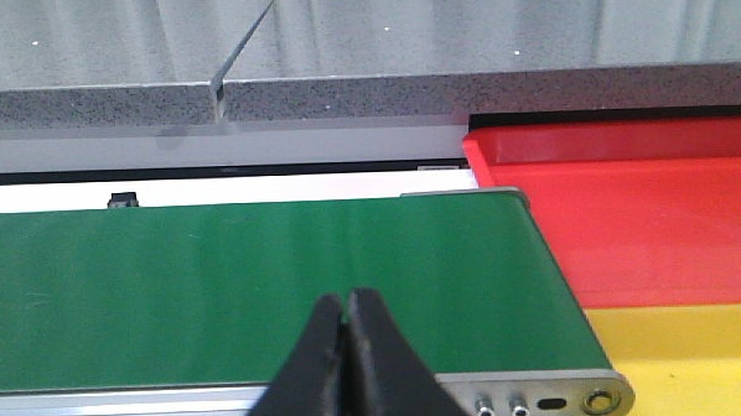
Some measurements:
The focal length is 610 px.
> To centre the yellow tray at pixel (679, 354) in view, should the wrist camera pan right or left?
right
> If I push the yellow tray at pixel (679, 354) from its right side, will it move away from the centre or toward the centre of the photo?
toward the centre
> Would swinging the camera left bring the red tray at pixel (635, 199) closer to the middle of the image?
no
